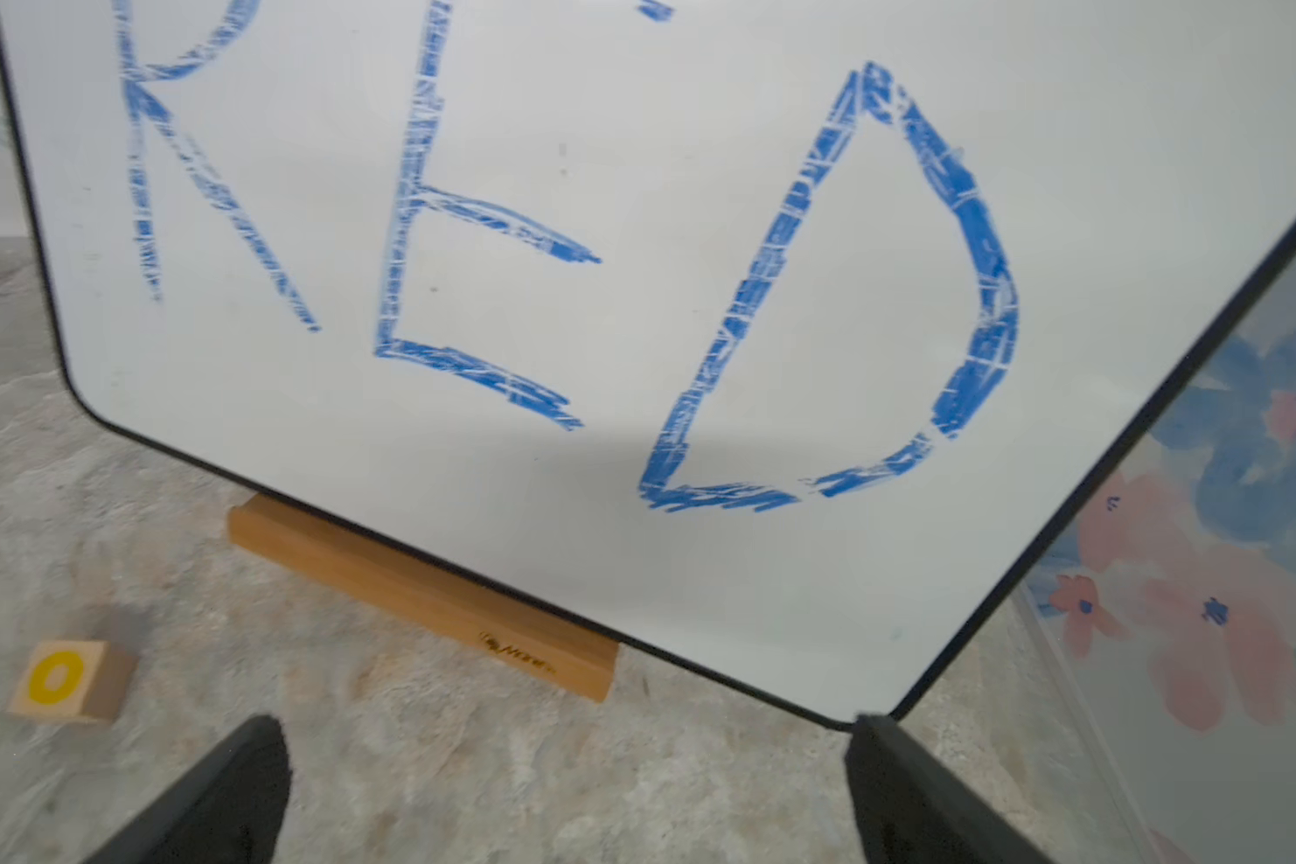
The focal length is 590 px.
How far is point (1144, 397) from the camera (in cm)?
17.6
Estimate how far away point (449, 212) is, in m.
0.207
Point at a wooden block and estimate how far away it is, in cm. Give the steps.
Position in the image: (553, 649)
Edge pixels: (229, 513), (613, 674)
Span in pixels = √((613 − 229)² + (674 − 513)²) = 416 px
True span ≈ 19.0 cm
Distance = focal length × true span / span in pixels = 590 × 19.0 / 416 = 26.9 cm
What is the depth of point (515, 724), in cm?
29.7
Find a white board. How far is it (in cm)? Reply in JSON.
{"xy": [425, 157], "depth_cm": 20.0}
